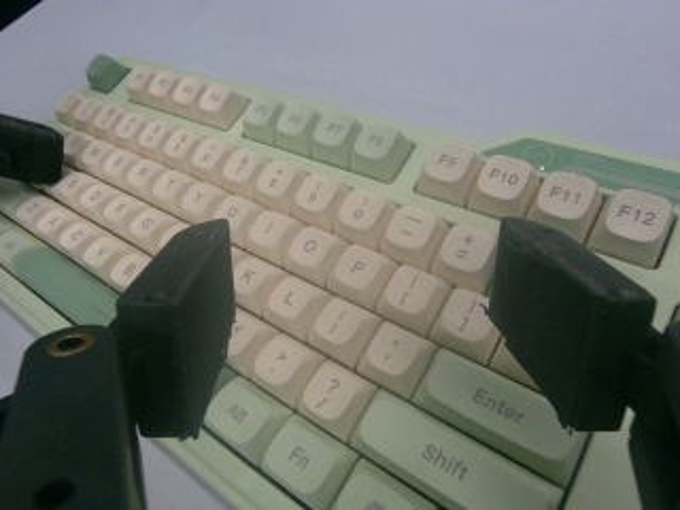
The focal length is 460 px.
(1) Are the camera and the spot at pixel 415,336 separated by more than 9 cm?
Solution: Yes
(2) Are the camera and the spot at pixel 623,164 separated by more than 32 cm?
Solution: No
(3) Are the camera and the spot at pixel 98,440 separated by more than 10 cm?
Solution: No
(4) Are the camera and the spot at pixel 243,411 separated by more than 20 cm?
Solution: No
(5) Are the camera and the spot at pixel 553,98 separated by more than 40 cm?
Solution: No
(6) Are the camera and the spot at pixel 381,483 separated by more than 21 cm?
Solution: No
